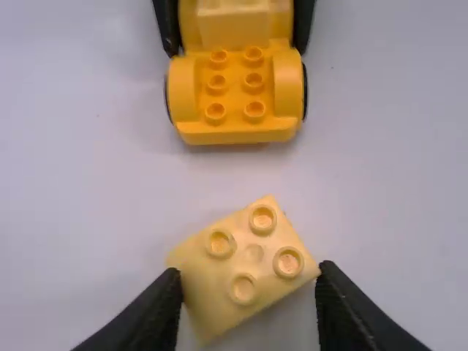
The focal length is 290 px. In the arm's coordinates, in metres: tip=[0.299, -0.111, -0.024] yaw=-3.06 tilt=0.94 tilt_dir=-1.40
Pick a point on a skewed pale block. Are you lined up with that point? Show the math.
Skewed pale block: at (252, 254)
Spot straight below the gripper: (241, 281)
Offset right in the image: about 0.005 m
Offset up in the image: about 0.009 m
Image right, in the arm's axes = (cos(yaw), sin(yaw)) = (cos(-3.06), sin(-3.06)) = (-0.997, -0.082)
Image up, in the arm's axes = (-sin(yaw), cos(yaw)) = (0.082, -0.997)
Move = offset right * image right + offset up * image up = 0.005 * (-0.997, -0.082) + 0.009 * (0.082, -0.997) = (-0.004, -0.009) m
Goal = tip + move = (0.299, -0.111) + (-0.004, -0.009) = (0.295, -0.120) m
Distance to move = sqrt((-0.004)^2 + (-0.009)^2) = 0.010 m
Lined up (within 0.02 m)? 0.010 < 0.02, so yes
